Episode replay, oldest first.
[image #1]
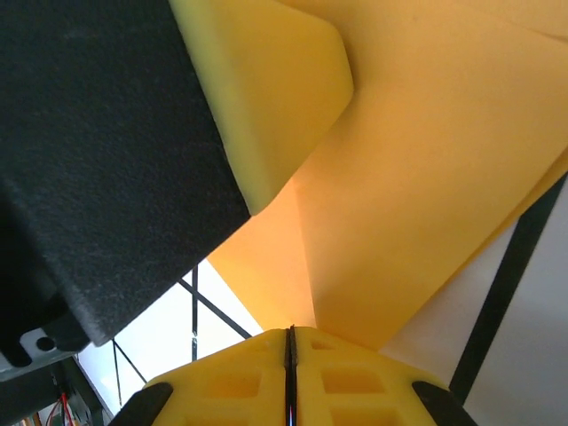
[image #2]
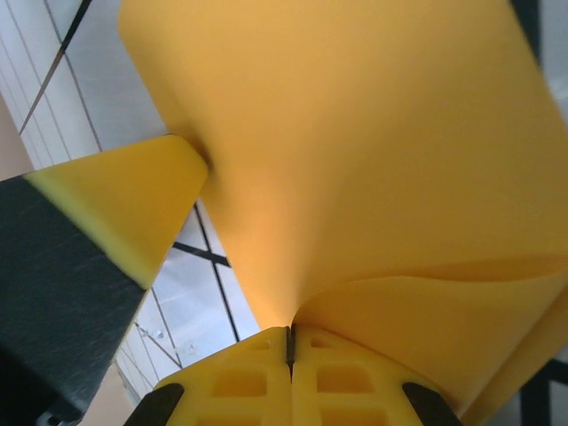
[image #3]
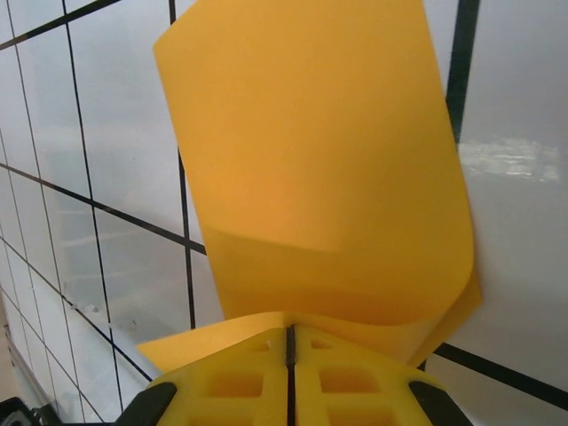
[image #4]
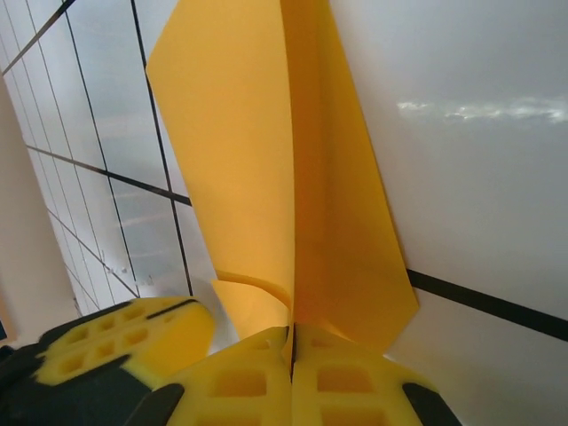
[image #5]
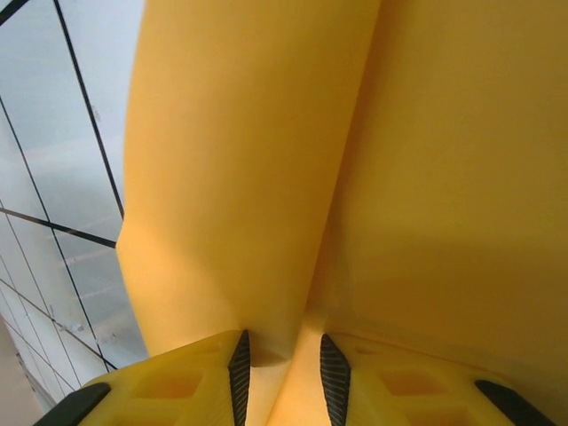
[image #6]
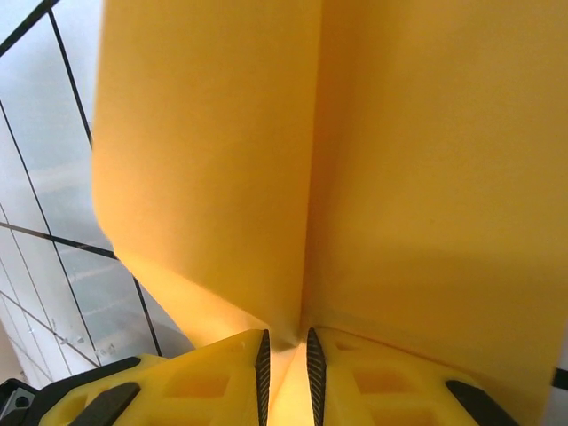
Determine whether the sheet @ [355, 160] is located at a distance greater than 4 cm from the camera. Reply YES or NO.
YES
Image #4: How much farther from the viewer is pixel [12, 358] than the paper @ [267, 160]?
About 4.7 cm
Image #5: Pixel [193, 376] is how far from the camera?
About 6.9 cm
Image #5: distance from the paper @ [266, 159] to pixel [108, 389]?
About 5.3 cm
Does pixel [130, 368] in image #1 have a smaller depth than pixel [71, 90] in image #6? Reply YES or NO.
NO
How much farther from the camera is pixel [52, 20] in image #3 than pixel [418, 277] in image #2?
13.4 cm
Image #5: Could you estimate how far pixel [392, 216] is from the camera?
About 6.7 cm
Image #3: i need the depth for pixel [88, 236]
About 22.8 cm
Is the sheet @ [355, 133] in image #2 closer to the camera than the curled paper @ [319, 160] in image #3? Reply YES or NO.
YES
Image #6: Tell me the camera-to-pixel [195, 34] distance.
About 8.0 cm
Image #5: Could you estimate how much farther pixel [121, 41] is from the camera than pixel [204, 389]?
About 3.8 cm
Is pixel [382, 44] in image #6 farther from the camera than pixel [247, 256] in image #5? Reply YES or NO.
NO
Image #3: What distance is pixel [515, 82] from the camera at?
About 6.4 cm
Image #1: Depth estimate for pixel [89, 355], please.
About 31.1 cm
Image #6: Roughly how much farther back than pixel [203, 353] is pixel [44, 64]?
About 6.6 cm
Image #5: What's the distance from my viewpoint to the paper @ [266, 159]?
About 7.6 cm
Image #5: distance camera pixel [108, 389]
About 6.2 cm
